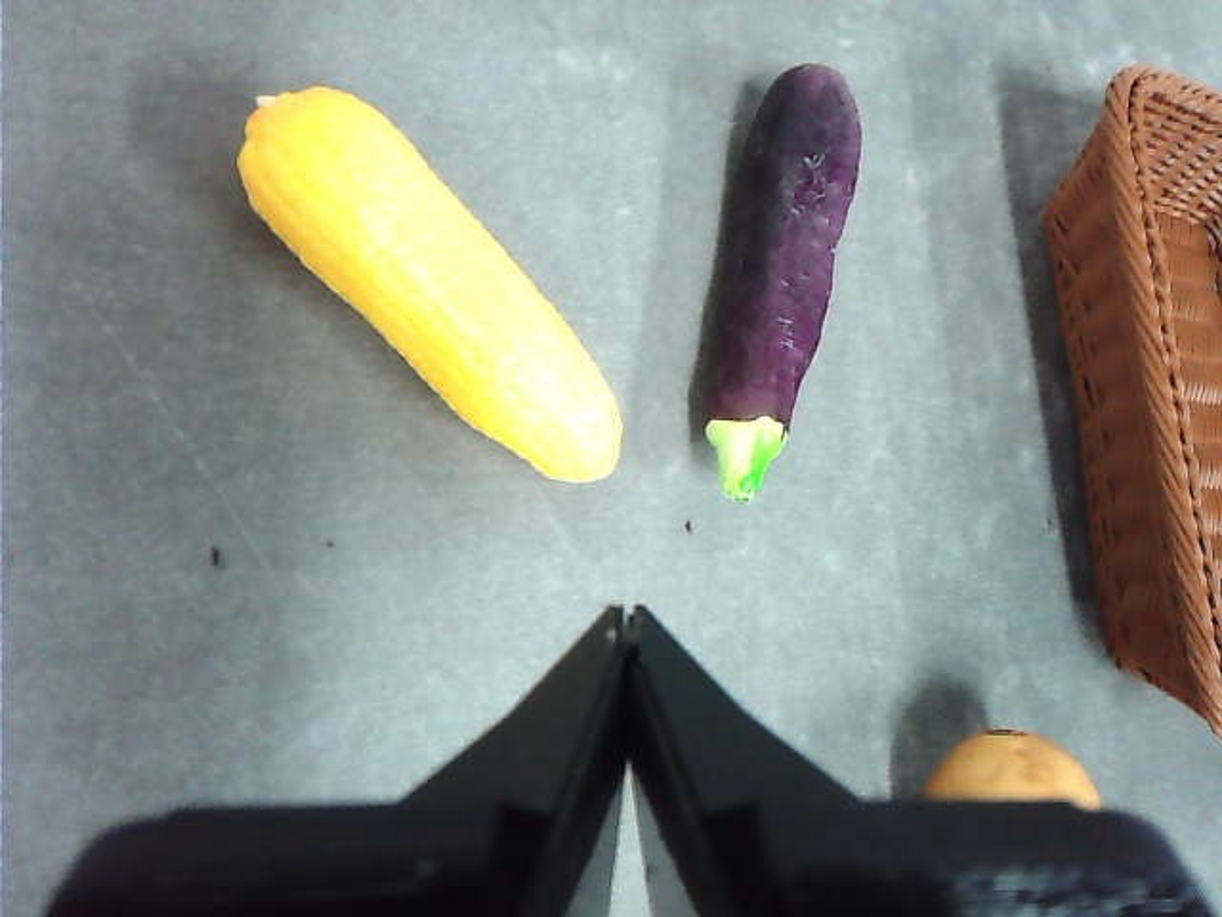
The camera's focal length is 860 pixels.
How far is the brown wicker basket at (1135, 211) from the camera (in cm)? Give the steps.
Actual span ≈ 26.0 cm
Opposite edges: (1133, 67), (1133, 669)
Span in pixels = 669 - 67 = 602 px
Depth = focal length * actual span / span in pixels = 860 * 26.0 / 602 = 37.1 cm
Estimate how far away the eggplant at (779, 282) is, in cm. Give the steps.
Actual span ≈ 3.9 cm
Opposite edges: (723, 269), (829, 294)
Span in pixels = sqrt((829 - 723)^2 + (294 - 269)^2) = 109 px
Depth = focal length * actual span / span in pixels = 860 * 3.9 / 109 = 30.8 cm
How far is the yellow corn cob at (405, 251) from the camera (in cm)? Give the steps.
Actual span ≈ 13.5 cm
Opposite edges: (260, 106), (615, 461)
Span in pixels = sqrt((615 - 260)^2 + (461 - 106)^2) = 502 px
Depth = focal length * actual span / span in pixels = 860 * 13.5 / 502 = 23.1 cm
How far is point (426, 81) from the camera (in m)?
0.284
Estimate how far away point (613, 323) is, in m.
0.301
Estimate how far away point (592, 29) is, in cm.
32.0
